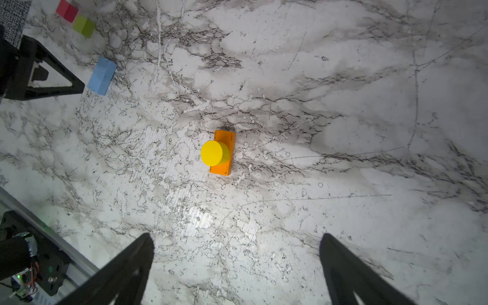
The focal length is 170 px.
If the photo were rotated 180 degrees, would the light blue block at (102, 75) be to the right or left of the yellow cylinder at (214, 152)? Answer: Right.
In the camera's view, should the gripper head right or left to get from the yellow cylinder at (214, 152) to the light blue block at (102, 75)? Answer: Left.
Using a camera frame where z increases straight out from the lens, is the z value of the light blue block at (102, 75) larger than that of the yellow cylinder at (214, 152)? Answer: Yes.
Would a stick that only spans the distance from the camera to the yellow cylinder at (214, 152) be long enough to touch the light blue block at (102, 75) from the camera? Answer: No.
